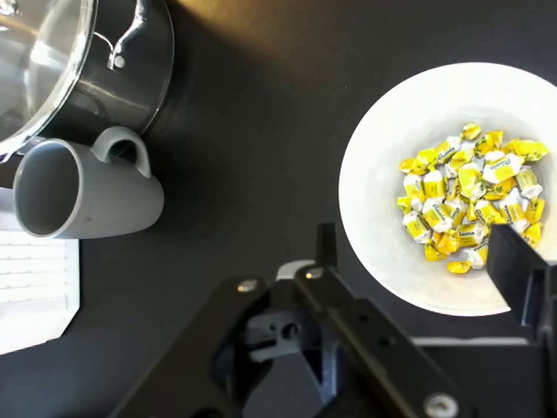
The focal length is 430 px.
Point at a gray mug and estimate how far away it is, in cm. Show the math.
Location: (104, 200)
Edges: (78, 144), (96, 238)
Span in the image = sqrt((96 - 78)^2 + (238 - 144)^2) = 96 px
Actual span: about 8.6 cm
Depth = focal length * actual span / span in the image = 430 * 8.6 / 96 = 38.5 cm
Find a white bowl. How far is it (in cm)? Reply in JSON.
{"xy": [371, 191], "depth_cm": 31.6}
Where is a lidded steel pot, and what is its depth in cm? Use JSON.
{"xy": [111, 98], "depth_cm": 41.4}
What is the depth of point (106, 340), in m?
0.473
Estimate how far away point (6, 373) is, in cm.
53.1
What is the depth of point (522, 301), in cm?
13.7
